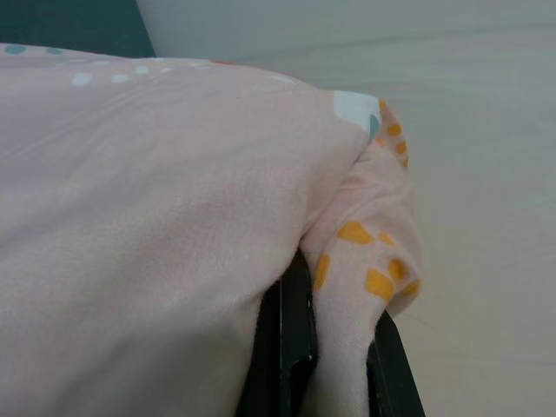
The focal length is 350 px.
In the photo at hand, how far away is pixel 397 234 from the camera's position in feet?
0.31

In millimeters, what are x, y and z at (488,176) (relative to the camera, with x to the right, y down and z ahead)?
(206, -28, 356)

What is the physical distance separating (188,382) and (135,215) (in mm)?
34

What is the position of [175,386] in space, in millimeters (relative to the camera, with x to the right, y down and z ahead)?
(-19, 33, 65)

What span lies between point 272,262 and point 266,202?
1.3cm

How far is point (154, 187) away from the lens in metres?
0.08

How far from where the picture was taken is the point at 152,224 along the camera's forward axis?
7.2 cm

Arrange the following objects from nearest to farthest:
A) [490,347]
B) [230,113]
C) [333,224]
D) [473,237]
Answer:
[333,224] → [230,113] → [490,347] → [473,237]

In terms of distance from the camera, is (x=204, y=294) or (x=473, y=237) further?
(x=473, y=237)

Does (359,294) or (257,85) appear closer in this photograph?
(359,294)

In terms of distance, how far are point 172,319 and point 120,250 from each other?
0.056 ft

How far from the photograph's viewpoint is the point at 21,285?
0.216 feet

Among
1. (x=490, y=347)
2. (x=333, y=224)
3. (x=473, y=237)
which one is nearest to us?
(x=333, y=224)

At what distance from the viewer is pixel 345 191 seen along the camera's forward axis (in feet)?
0.32

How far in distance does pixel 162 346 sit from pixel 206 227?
24 millimetres

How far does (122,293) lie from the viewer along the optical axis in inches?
2.65

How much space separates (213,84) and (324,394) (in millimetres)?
107

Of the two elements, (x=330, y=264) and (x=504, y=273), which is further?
(x=504, y=273)

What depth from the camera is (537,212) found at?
30.7 cm

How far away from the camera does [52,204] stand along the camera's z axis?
0.09 meters

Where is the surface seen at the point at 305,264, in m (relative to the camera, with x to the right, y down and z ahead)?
(0.005, 0.013, 0.079)

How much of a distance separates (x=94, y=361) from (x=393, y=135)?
11.3cm

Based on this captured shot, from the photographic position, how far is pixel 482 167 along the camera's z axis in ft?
1.22
